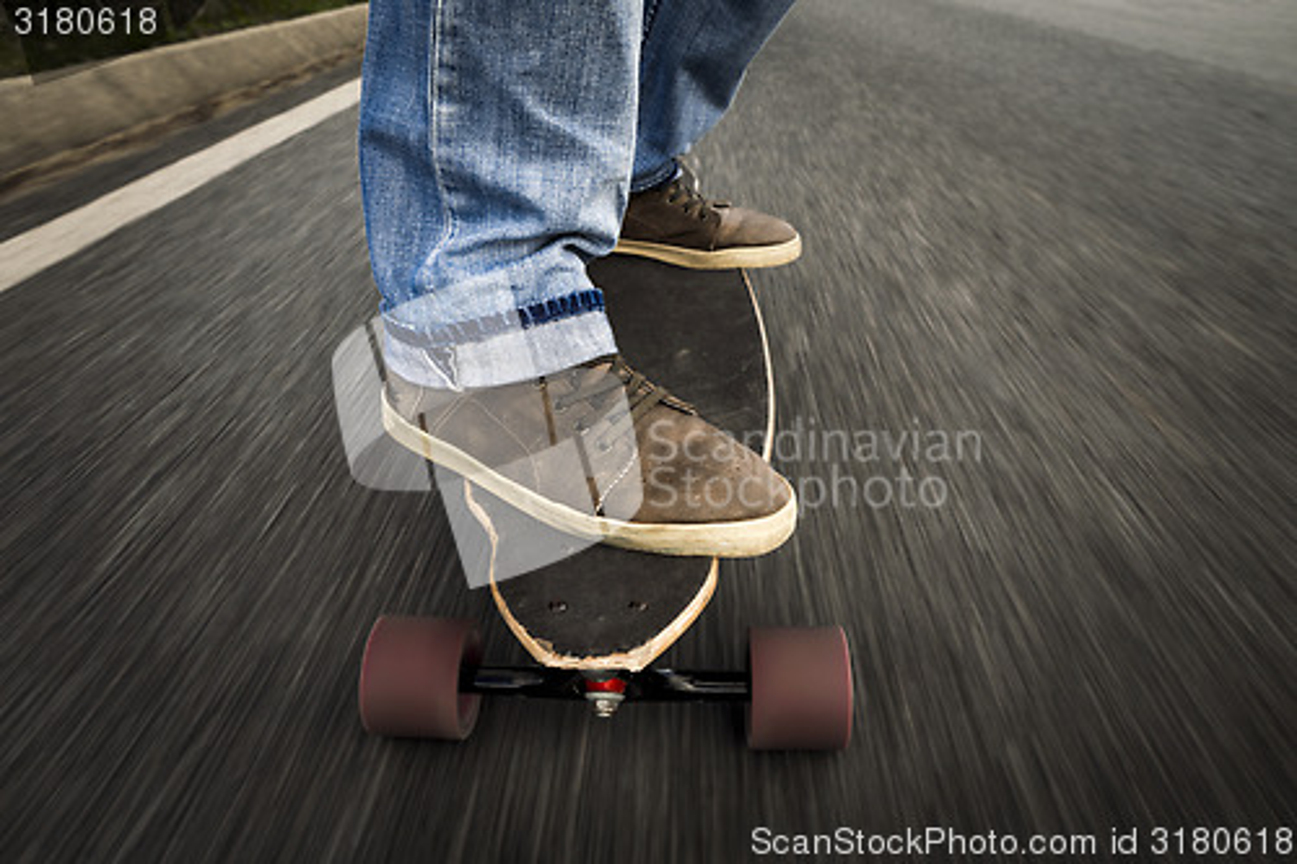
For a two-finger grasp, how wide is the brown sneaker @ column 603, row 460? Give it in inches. 4.3 in
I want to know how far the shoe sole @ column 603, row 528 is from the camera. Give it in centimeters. 59.8 cm
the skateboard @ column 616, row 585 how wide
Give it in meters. 0.259 m
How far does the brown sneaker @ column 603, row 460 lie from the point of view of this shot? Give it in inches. 24.4 in
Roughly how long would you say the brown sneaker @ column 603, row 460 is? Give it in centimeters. 27.3 cm
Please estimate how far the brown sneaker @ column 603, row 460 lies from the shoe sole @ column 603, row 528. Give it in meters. 0.046 m
